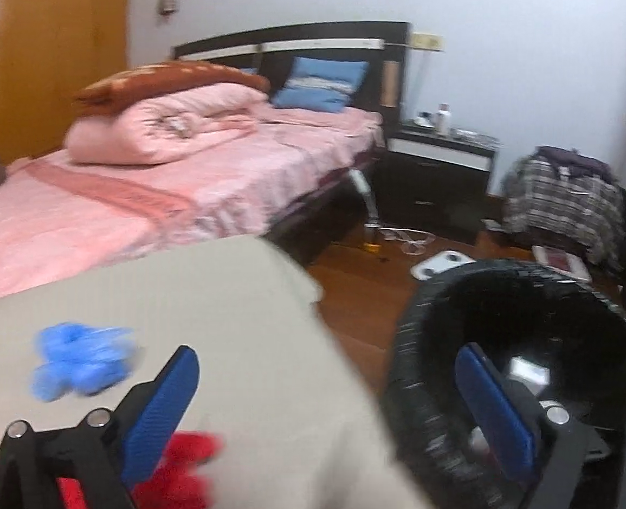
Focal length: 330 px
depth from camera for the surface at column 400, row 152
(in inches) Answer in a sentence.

The surface at column 400, row 152 has a depth from the camera of 56.0 inches.

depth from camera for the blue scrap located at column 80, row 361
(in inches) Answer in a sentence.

The blue scrap located at column 80, row 361 has a depth from the camera of 8.9 inches.

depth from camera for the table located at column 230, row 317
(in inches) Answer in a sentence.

The table located at column 230, row 317 has a depth from the camera of 13.0 inches.

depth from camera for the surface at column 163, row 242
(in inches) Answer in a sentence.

The surface at column 163, row 242 has a depth from the camera of 27.7 inches.

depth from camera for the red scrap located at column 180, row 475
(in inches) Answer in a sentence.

The red scrap located at column 180, row 475 has a depth from the camera of 6.2 inches.

